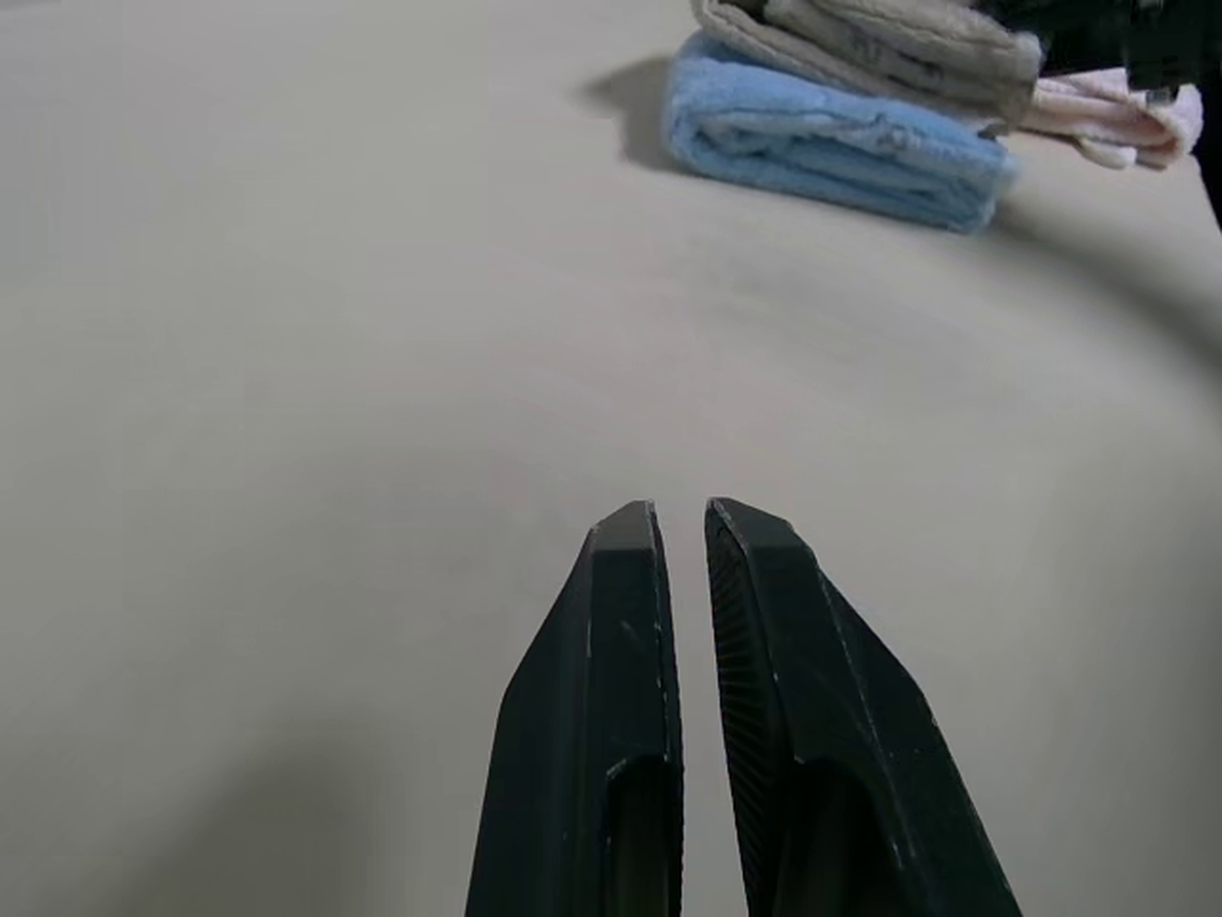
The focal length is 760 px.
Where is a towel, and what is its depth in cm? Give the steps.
Location: (757, 125)
Edges: (669, 93), (995, 203)
Size in pixels = √((995 - 669)² + (203 - 93)²) = 344 px
True size ≈ 15.8 cm
Distance = focal length × true size / size in pixels = 760 × 15.8 / 344 = 34.9 cm
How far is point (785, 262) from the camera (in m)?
0.306
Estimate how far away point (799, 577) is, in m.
0.075
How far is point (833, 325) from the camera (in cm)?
27.6
